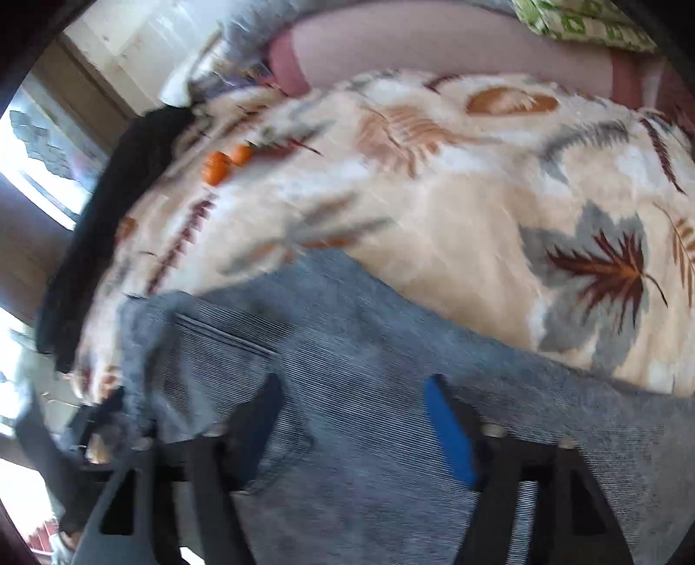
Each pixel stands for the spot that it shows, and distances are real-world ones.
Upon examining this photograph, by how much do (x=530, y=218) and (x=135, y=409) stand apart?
338mm

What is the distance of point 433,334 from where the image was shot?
131 millimetres

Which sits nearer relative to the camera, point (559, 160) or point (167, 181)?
point (559, 160)

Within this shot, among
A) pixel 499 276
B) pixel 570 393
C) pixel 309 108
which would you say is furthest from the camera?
pixel 309 108

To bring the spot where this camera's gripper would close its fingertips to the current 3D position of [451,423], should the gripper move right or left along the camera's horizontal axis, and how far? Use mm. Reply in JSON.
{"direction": "right", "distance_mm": 35}

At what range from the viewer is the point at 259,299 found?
0.182 metres

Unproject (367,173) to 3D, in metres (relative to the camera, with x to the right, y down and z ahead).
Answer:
(0.015, -0.126, 0.231)

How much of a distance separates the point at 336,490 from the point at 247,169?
0.368 meters

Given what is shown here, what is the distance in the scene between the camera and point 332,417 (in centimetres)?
13.5

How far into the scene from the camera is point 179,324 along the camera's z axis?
0.582 feet

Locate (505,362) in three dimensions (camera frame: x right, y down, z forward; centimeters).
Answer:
(7.7, 2.8, 11.7)

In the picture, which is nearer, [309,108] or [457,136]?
[457,136]

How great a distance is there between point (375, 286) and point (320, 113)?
33.1cm

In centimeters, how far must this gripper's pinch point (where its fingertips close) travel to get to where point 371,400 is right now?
1.4

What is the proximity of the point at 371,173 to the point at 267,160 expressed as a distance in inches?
6.44

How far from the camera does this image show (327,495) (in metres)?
0.118

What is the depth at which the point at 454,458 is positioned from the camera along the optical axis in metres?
0.077

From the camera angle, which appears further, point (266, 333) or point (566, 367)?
point (266, 333)

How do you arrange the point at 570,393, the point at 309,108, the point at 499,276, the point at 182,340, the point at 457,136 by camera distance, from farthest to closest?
the point at 309,108 > the point at 457,136 > the point at 182,340 > the point at 499,276 > the point at 570,393

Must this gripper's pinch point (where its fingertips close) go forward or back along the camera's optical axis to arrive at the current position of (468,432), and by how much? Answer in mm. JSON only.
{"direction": "back", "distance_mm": 53}

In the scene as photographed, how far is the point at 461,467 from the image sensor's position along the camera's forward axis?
0.070m

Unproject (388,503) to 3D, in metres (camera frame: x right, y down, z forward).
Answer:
(0.019, 0.103, 0.112)

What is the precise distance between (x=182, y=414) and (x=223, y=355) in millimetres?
55

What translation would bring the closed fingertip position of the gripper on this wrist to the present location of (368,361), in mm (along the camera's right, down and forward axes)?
(7, -8, 6)

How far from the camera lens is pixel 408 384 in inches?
4.91

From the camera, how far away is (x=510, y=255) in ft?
0.492
